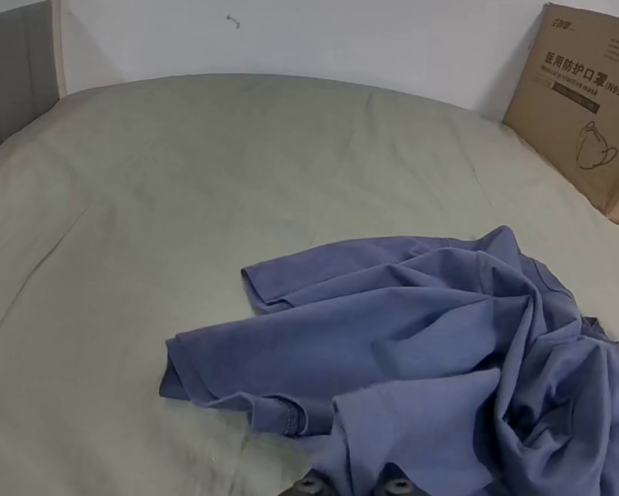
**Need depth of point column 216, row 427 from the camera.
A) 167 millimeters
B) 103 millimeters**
A

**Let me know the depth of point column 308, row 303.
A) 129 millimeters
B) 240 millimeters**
B

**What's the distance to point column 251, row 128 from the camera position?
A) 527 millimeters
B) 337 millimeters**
A

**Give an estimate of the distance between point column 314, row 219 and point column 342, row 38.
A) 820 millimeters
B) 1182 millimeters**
A

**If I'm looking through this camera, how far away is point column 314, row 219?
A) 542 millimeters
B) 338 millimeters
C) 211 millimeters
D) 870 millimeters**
B

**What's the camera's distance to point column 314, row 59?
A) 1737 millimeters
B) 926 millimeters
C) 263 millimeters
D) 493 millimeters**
B

